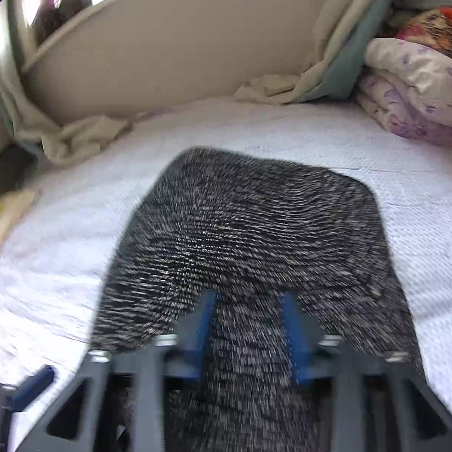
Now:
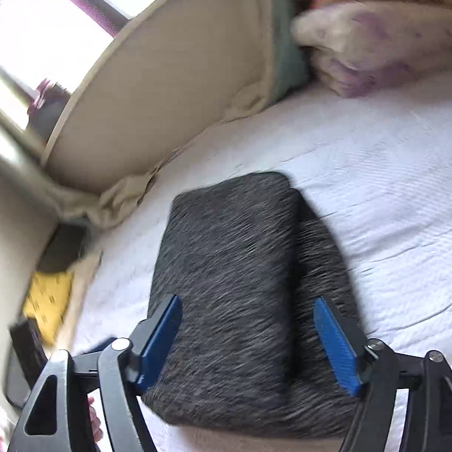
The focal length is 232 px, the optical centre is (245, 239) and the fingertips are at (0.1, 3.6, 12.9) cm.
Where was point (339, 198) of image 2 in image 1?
[395, 240]
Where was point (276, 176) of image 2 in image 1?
[346, 178]
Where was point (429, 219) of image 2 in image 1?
out of view
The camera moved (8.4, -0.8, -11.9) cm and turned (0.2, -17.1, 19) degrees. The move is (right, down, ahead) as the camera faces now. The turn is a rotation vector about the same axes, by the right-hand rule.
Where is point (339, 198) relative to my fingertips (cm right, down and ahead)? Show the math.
Same point in image 1: (395, 240)
Lens distortion: too large to triangulate
Estimated depth ≈ 27.7 cm
Right of the camera ≈ 12.2 cm
Down from the camera ≈ -5.3 cm
From the fingertips = (right, down, depth) - fingertips = (12.2, -5.3, 27.7) - (0.1, 3.6, 12.9) = (12.1, -8.9, 14.8) cm
Between the fingers? no
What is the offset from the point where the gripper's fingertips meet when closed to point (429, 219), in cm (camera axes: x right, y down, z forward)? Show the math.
Same point in image 1: out of view, so can't triangulate
Estimated depth ≈ 18.5 cm
Right of the camera ≈ 19.3 cm
Down from the camera ≈ -2.2 cm
From the fingertips = (right, down, depth) - fingertips = (19.3, -2.2, 18.5) - (0.1, 3.6, 12.9) = (19.2, -5.8, 5.6) cm
Between the fingers? no
